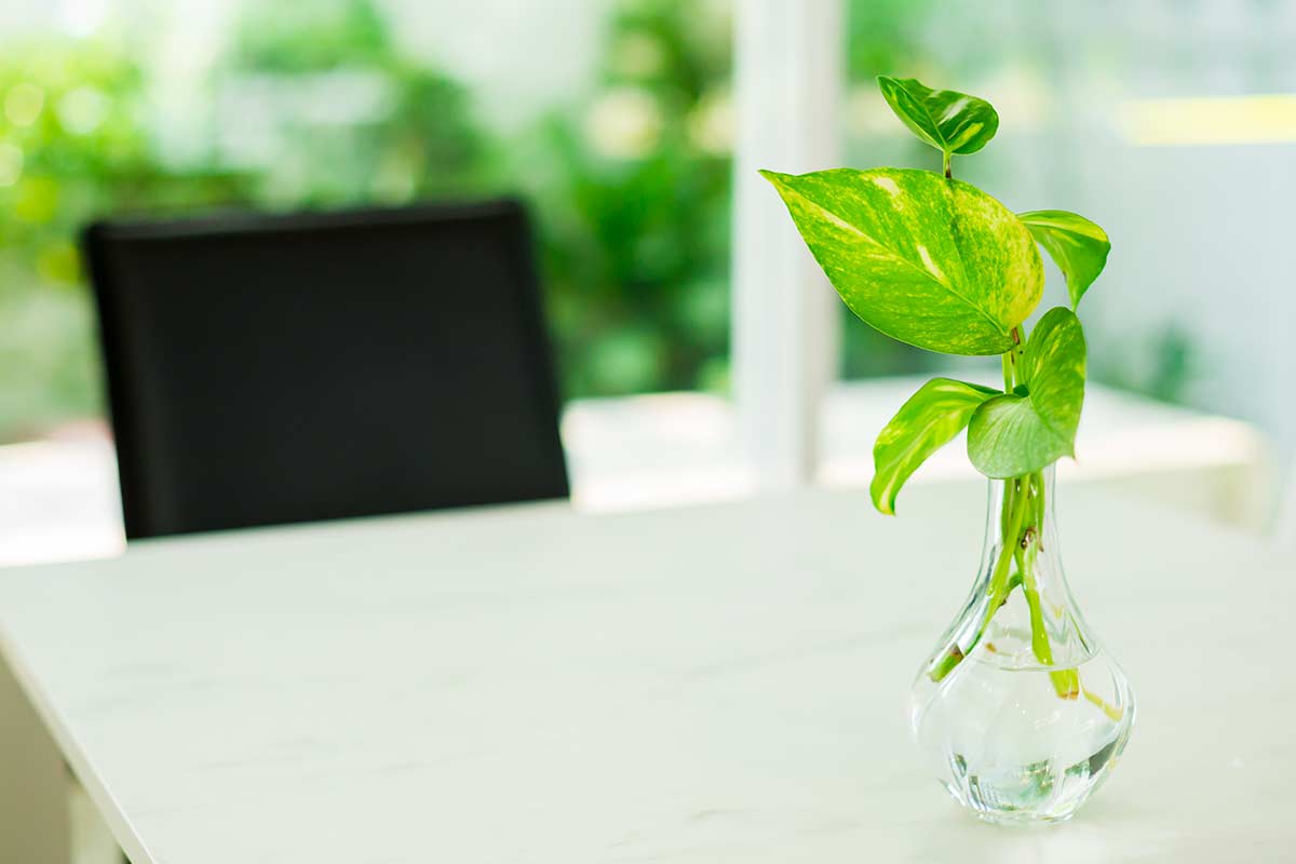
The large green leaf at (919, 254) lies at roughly 80 centimeters from the camera.
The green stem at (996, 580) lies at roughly 85 centimeters from the camera.
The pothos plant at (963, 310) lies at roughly 81 centimeters from the camera.
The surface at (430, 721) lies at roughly 98 centimeters from the camera.
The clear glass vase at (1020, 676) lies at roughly 84 centimeters from the camera.
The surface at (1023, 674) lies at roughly 84 centimeters from the camera.
